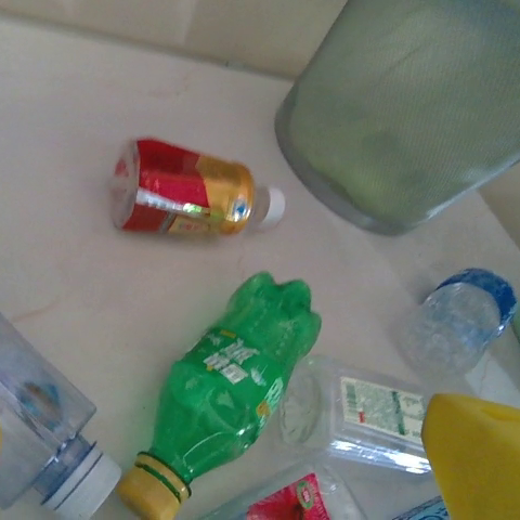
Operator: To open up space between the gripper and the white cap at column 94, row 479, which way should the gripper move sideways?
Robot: right
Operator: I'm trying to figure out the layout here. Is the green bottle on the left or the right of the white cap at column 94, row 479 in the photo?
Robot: right
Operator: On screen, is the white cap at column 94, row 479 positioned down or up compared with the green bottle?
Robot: down
